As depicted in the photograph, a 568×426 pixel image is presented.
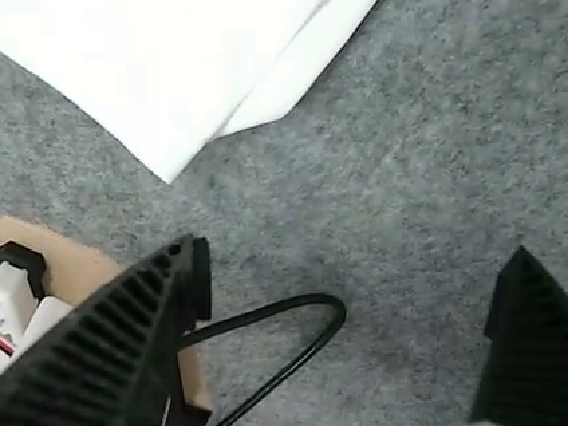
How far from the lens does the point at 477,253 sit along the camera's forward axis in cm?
21.2

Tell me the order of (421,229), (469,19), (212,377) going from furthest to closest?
(212,377) > (421,229) > (469,19)

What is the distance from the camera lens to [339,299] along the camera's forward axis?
8.98 inches

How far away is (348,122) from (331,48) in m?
0.025

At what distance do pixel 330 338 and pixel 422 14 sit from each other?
0.414 ft

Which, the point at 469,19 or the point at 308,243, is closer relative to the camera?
the point at 469,19

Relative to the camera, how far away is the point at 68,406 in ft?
0.281

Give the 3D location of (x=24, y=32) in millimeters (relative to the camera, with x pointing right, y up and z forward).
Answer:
(-78, 54, 176)

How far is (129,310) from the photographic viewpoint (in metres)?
0.108

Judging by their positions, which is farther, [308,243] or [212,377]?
[212,377]

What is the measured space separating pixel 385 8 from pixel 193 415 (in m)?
0.191

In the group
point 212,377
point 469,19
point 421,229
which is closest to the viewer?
point 469,19

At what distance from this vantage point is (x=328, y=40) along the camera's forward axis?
17.2cm

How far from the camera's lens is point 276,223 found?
211 mm

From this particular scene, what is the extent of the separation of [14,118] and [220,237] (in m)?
0.080

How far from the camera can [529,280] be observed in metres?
0.116

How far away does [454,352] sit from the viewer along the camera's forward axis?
24.0cm

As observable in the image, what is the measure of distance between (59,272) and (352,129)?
4.94 inches

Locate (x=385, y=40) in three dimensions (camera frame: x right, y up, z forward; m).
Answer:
(0.029, 0.049, 0.172)

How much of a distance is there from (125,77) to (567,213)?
14.6cm

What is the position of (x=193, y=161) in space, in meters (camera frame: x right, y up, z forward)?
(-0.030, 0.017, 0.199)

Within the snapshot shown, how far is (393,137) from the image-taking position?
0.189m

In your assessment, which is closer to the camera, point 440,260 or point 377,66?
point 377,66
